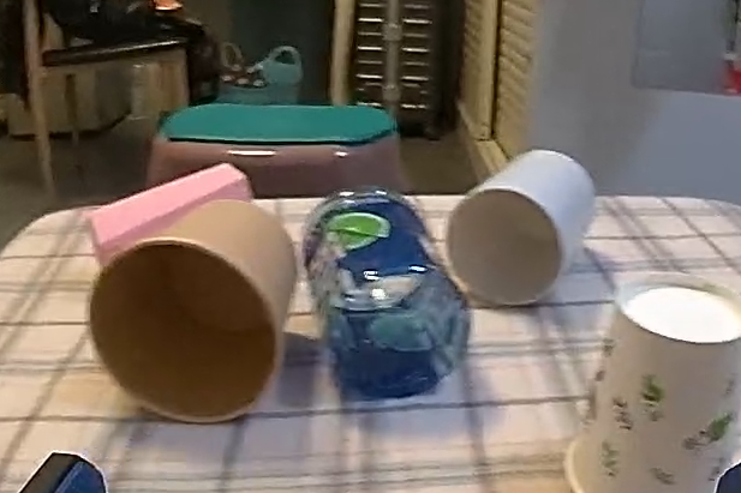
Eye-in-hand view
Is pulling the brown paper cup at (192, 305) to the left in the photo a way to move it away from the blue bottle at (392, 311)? yes
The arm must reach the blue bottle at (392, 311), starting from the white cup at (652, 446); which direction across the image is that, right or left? left
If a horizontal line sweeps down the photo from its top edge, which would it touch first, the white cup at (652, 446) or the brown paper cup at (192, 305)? the brown paper cup
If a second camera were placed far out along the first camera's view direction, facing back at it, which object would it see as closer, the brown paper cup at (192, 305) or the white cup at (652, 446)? the brown paper cup
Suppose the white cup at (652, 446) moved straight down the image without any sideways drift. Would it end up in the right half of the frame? yes
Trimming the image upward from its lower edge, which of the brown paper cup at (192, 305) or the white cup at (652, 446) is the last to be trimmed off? the brown paper cup
